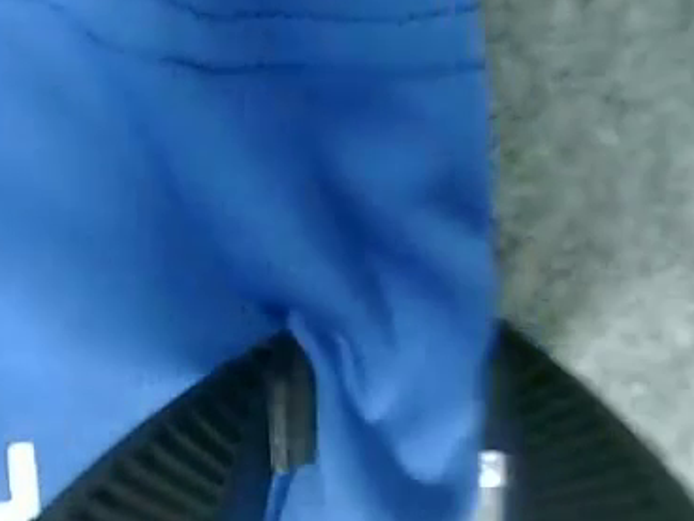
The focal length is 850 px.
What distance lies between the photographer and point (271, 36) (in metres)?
0.102

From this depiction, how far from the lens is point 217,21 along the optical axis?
101mm

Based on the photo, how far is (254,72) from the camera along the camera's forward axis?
0.338 feet

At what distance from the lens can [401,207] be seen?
108 mm

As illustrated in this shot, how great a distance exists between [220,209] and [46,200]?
2.1 centimetres

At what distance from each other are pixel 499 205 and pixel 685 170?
0.082 ft

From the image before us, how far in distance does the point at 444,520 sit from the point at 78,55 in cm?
7.8

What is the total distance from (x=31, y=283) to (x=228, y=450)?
3.3 cm

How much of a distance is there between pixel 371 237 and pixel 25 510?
5.9 centimetres

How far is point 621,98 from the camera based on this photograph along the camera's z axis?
10.9 cm

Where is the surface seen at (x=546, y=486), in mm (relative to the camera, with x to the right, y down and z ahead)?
(22, 25, 94)

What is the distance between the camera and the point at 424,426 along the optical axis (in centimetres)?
11.7

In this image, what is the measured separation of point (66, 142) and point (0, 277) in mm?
19

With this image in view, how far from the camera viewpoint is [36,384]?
0.112 meters

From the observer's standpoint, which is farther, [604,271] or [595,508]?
[604,271]

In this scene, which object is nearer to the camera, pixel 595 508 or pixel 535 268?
pixel 595 508

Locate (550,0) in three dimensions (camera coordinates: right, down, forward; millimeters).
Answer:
(26, -33, 105)

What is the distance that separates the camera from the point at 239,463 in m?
0.104

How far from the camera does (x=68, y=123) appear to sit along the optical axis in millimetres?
104

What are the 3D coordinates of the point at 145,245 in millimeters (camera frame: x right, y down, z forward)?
(-26, -2, 110)
